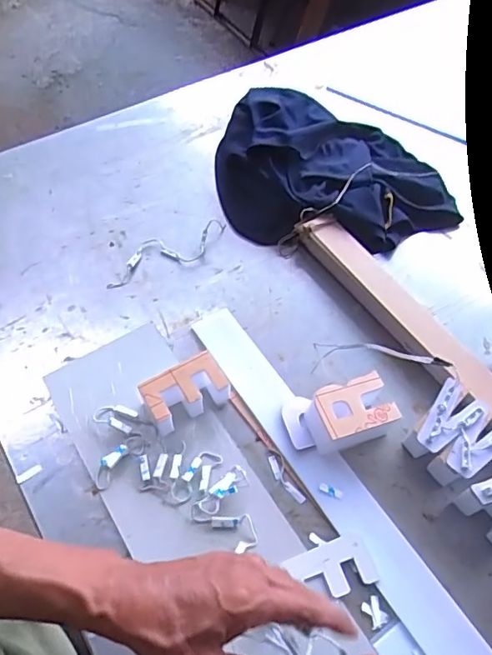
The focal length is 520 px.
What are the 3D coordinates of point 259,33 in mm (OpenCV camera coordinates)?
(67, -1424, 2543)

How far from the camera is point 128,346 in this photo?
1.984ft

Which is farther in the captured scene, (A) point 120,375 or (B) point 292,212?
(B) point 292,212

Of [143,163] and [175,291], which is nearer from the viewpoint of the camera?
[175,291]

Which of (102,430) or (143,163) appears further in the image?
(143,163)

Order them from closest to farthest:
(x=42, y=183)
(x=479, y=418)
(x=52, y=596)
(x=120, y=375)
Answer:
1. (x=52, y=596)
2. (x=479, y=418)
3. (x=120, y=375)
4. (x=42, y=183)

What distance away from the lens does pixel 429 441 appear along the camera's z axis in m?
0.511

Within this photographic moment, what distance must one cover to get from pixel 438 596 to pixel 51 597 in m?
0.336

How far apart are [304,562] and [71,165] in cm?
59.9

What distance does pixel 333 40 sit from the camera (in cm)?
95.6

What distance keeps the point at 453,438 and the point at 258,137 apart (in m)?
0.462

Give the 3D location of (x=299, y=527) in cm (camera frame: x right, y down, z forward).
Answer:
(5.2, 19.3, 50.6)

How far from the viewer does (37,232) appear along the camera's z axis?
2.247 feet

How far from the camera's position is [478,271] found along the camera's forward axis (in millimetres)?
697

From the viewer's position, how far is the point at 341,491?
52.0 centimetres

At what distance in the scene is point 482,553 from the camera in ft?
1.648

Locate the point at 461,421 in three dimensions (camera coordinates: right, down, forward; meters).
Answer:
(0.215, 0.093, 0.523)

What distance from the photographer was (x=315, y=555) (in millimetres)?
486

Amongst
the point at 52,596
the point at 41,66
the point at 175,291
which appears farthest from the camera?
the point at 41,66

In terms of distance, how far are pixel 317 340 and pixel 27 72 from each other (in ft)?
7.124

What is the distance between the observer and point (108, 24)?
2371 millimetres

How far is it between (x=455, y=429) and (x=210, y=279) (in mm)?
332

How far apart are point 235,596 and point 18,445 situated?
0.315m
